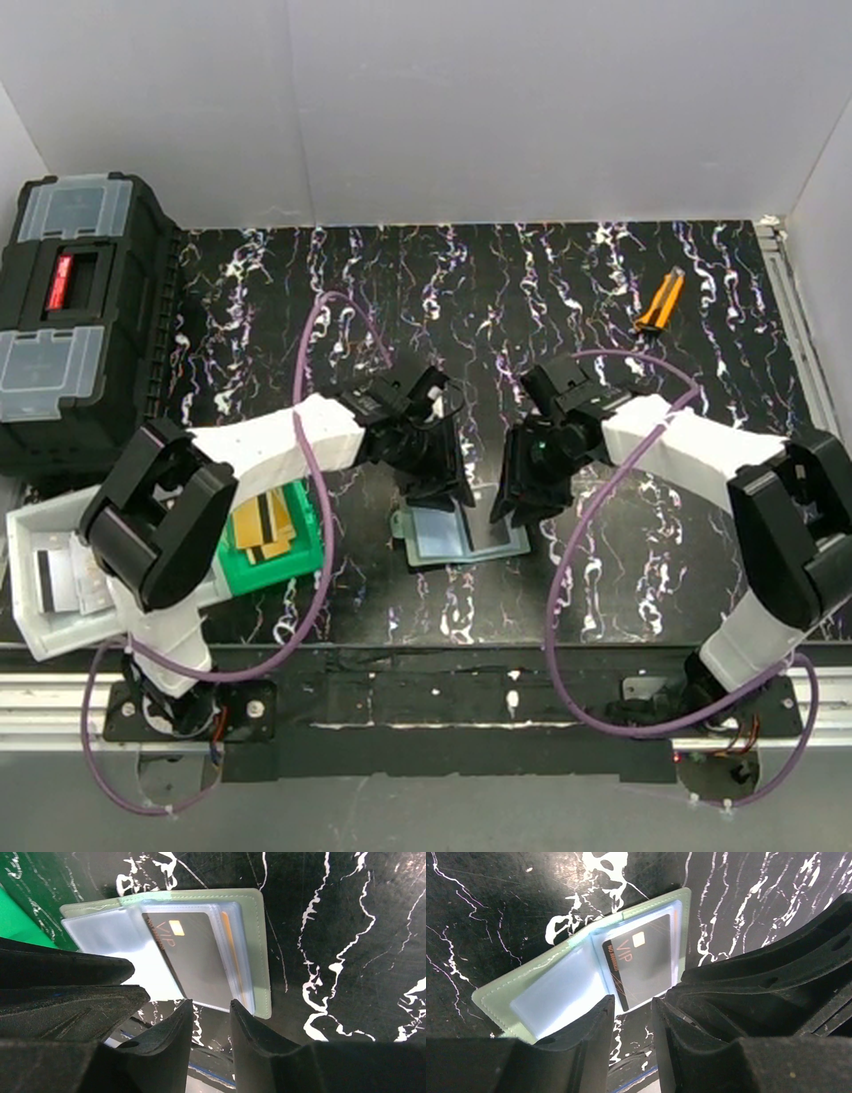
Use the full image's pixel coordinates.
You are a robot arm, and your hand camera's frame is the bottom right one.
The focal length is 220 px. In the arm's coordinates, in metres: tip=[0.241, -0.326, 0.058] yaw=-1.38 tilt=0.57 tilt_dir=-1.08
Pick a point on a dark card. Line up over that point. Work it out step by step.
Dark card: at (644, 967)
Where the gripper would land: (612, 977)
Offset right in the image ≈ 0.029 m
Offset up in the image ≈ -0.002 m
Image right, in the arm's axes = (cos(yaw), sin(yaw)) = (cos(-1.38), sin(-1.38)) = (0.190, -0.982)
Image up, in the arm's axes = (-sin(yaw), cos(yaw)) = (0.982, 0.190)
Move = offset right * image right + offset up * image up = 0.029 * (0.190, -0.982) + (-0.002) * (0.982, 0.190) = (0.004, -0.029) m
New position = tip + move = (0.241, -0.326) + (0.004, -0.029) = (0.245, -0.355) m
Distance to move = sqrt(0.004^2 + (-0.029)^2) = 0.029 m
Lined up already (within 0.02 m)? 0.029 >= 0.02, so no
